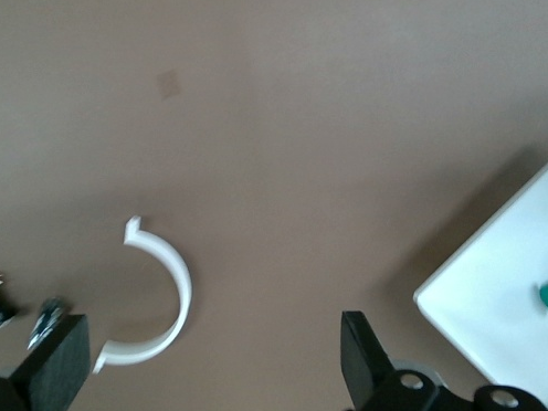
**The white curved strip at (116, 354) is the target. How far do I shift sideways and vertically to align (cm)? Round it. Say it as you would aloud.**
Left: fifteen centimetres, then down: twenty-one centimetres

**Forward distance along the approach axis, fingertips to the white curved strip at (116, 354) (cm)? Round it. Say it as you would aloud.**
Thirty-five centimetres

